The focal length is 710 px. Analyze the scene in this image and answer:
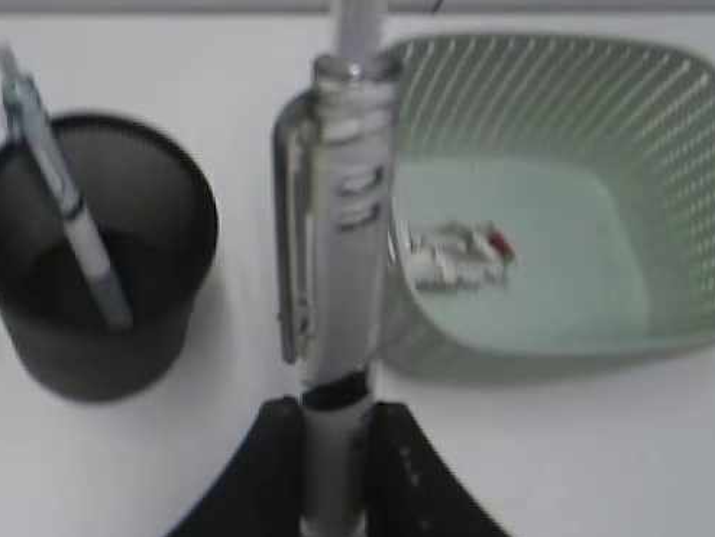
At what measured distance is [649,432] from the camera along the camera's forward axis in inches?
15.30

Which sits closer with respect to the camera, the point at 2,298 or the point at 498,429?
the point at 2,298

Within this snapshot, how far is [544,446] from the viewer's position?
367mm

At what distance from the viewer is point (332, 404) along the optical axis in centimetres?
10.7

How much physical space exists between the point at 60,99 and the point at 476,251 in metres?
0.23

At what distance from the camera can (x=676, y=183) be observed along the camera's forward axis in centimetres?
39.7

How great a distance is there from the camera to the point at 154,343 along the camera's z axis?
0.851ft

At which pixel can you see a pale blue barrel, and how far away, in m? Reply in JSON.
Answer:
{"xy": [65, 203], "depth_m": 0.247}

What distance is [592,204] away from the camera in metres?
0.43

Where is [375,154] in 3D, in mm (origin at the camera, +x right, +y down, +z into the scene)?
(2, -14, 87)

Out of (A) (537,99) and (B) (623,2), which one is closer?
(A) (537,99)

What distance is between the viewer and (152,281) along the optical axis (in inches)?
12.14

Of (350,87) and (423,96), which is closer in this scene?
(350,87)

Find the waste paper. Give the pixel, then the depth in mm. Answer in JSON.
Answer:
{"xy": [456, 252], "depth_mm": 382}

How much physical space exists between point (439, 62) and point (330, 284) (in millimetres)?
271

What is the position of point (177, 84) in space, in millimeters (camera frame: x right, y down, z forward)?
(-98, -100, 382)

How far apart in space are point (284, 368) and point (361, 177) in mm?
264

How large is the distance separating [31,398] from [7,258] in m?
0.07

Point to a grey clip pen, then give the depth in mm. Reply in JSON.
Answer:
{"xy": [333, 232], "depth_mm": 91}

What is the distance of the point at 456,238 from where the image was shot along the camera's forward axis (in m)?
0.39
